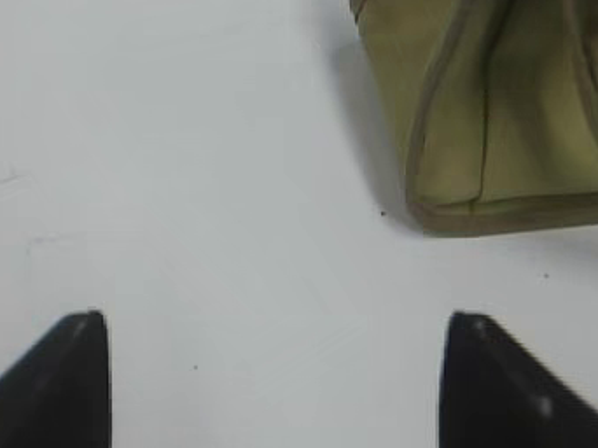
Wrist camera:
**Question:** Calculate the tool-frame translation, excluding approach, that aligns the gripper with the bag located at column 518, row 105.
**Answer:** It's 10.3 centimeters to the right and 3.5 centimeters down in the gripper's frame.

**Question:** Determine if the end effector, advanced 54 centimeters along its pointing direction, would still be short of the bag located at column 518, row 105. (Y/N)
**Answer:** N

